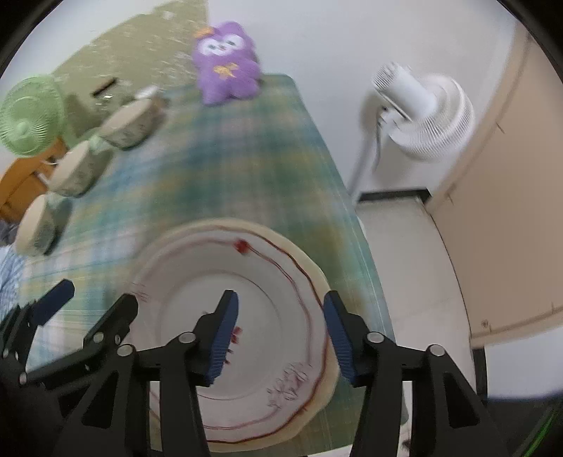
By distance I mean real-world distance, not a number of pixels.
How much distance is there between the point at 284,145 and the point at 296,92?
20.5 cm

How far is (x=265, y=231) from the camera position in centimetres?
18.4

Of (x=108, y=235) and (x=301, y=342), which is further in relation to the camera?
(x=108, y=235)

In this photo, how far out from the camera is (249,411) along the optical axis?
12.2 cm

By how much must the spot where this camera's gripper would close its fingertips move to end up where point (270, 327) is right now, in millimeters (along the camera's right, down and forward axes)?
(-9, 33, 35)

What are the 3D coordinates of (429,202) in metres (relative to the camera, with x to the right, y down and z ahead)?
(0.891, -0.228, 1.052)

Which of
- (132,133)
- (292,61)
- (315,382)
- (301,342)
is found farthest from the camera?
(292,61)

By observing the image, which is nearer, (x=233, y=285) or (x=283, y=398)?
(x=283, y=398)

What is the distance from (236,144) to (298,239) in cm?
18.9

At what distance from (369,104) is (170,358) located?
0.785 metres

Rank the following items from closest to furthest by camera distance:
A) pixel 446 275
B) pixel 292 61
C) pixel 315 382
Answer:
pixel 315 382 → pixel 292 61 → pixel 446 275

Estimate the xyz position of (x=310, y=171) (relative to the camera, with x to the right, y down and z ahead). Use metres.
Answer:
(0.041, -0.093, 0.277)

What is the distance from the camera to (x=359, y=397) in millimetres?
154

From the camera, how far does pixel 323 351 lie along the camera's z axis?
13.2 centimetres

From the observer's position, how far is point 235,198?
0.851 feet

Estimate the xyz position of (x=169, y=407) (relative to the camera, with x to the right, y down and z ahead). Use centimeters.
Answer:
(-3.2, 4.9, 4.3)

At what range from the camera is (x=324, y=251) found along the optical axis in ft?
0.736

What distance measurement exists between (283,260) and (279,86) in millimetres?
442

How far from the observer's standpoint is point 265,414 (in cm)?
11.7

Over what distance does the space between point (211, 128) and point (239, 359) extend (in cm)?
35.8

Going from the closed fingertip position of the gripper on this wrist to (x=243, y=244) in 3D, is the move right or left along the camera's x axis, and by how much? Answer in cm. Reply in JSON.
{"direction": "left", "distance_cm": 3.0}

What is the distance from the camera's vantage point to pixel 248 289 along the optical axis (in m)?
0.178

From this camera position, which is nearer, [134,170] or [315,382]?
[315,382]

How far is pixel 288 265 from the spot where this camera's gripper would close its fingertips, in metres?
0.039

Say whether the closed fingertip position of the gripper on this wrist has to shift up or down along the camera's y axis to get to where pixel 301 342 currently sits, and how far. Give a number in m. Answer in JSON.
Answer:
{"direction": "down", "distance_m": 0.036}

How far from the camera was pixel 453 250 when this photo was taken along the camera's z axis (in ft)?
3.009

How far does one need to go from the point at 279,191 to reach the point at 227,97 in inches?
11.14
